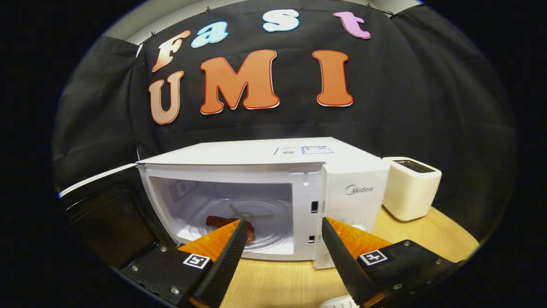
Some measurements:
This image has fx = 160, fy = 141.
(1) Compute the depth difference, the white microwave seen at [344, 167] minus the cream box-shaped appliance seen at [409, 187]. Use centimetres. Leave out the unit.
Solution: -11.4
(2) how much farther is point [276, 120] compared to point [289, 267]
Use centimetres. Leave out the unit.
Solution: 36.0
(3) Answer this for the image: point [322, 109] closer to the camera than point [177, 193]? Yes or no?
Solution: No.
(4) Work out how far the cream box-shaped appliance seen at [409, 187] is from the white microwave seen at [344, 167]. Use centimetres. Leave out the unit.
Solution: 28.9
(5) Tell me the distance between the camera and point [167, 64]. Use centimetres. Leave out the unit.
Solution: 57.3
